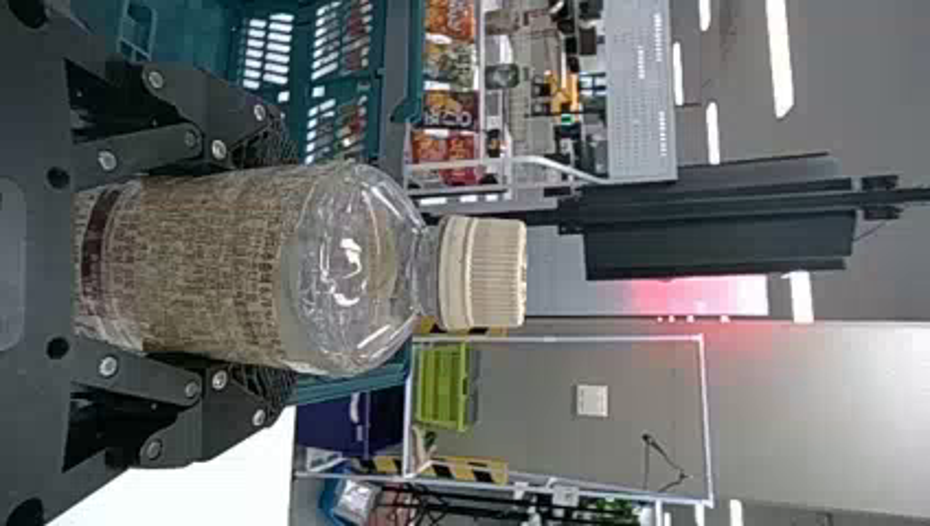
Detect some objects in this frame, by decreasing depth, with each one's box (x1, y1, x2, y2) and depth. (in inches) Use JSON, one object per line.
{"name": "green plastic crate", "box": [417, 344, 480, 432], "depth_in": 74.9}
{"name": "snack bag", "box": [423, 42, 476, 90], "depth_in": 62.0}
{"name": "snack bag", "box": [421, 90, 480, 132], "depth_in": 61.8}
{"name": "white pegboard", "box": [603, 0, 678, 182], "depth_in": 57.3}
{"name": "green plastic crate", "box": [232, 0, 426, 164], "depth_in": 20.5}

